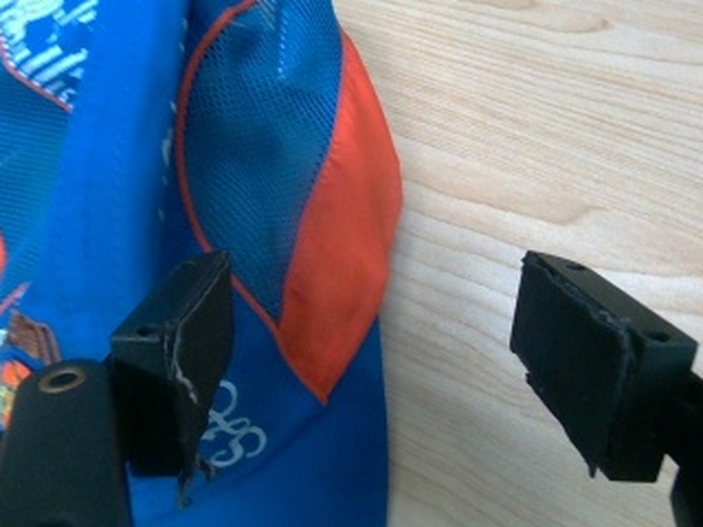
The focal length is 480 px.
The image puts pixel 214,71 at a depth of 13.1 cm.
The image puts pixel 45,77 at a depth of 13.8 cm.
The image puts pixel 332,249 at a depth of 14.9 cm.
